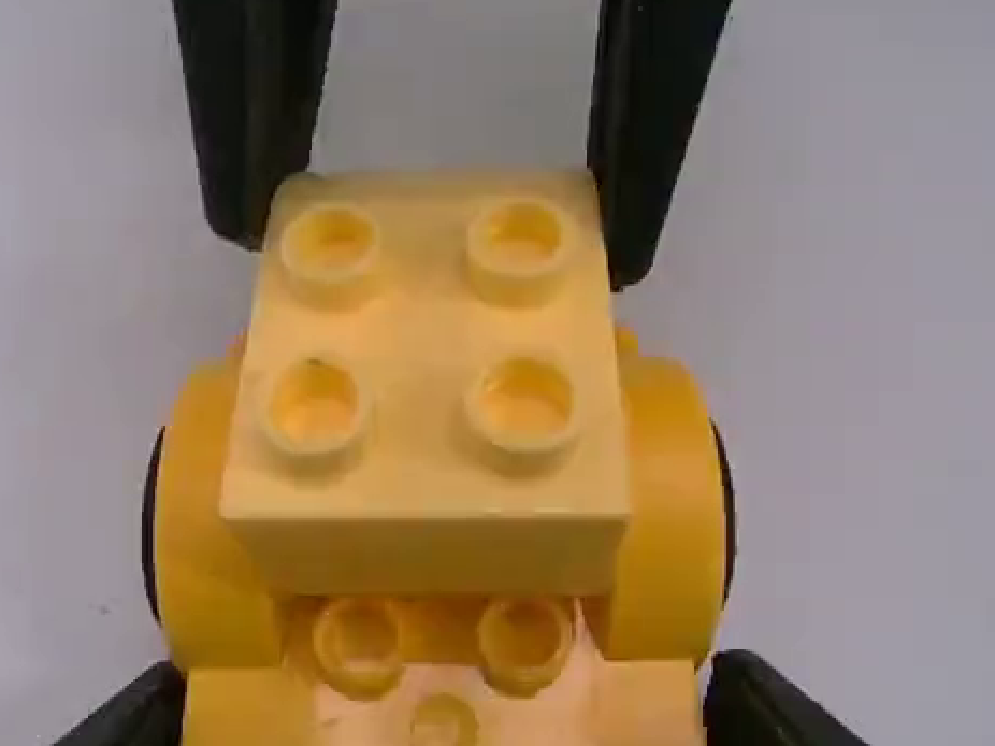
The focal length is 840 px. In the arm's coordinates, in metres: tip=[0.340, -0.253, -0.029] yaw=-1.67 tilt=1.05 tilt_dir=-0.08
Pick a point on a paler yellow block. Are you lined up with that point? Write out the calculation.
Paler yellow block: pixel (424, 340)
Going straight down, the gripper lands at: (454, 704)
Error right in the image ~ -0.001 m
Error up in the image ~ 0.025 m
Image right, in the arm's axes = (cos(yaw), sin(yaw)) = (cos(-1.67), sin(-1.67)) = (-0.099, -0.995)
Image up, in the arm's axes = (-sin(yaw), cos(yaw)) = (0.995, -0.099)
Move = error right * image right + error up * image up = -0.001 * (-0.099, -0.995) + 0.025 * (0.995, -0.099) = (0.025, -0.001) m
Target = tip + move = (0.340, -0.253) + (0.025, -0.001) = (0.365, -0.254) m
Length of the move = sqrt(0.025**2 + (-0.001)**2) = 0.025 m
Lined up (within 0.02 m)? 0.025 >= 0.02, so no
